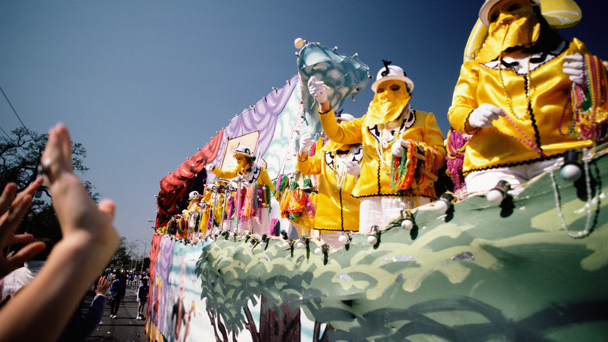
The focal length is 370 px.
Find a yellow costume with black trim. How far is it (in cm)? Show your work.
Pixel: (524, 119)
Opposite edges: (464, 155), (588, 52)
Size in pixels = sqrt((588 - 464)^2 + (155 - 52)^2) = 161 px
Real size: about 74.1 cm
Distance from the camera = focal length * real size / size in pixels = 370 * 74.1 / 161 = 170.3 cm
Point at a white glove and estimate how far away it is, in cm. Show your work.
Pixel: (484, 116)
Opposite edges: (469, 122), (502, 109)
Size in pixels = sqrt((502 - 469)^2 + (122 - 109)^2) = 35 px
Real size: about 15.5 cm
Distance from the camera = focal length * real size / size in pixels = 370 * 15.5 / 35 = 163.9 cm
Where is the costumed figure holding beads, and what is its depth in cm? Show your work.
Pixel: (388, 147)
Opposite edges: (383, 61), (404, 208)
Size in pixels = sqrt((404 - 383)^2 + (208 - 61)^2) = 148 px
Real size: about 99.3 cm
Distance from the camera = focal length * real size / size in pixels = 370 * 99.3 / 148 = 248.2 cm
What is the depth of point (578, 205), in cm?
125.9
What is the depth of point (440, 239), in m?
1.572
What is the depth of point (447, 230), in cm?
155.7
